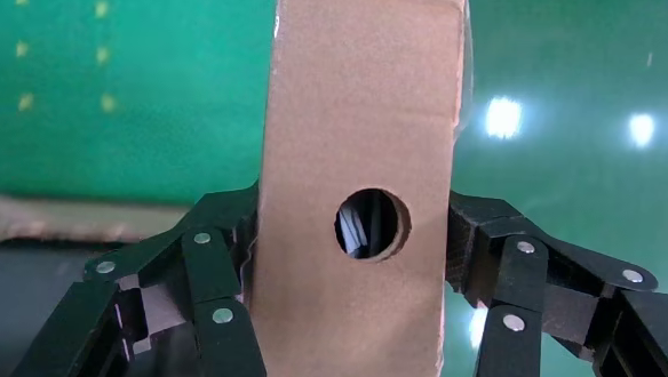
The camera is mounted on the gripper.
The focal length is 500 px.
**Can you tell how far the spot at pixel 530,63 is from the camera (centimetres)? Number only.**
70

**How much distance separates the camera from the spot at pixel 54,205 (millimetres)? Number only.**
496

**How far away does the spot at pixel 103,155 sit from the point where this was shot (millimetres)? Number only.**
514

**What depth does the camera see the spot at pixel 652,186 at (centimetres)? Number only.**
78

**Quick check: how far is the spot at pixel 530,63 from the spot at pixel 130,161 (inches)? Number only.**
21

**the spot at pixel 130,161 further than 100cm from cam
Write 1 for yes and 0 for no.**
0

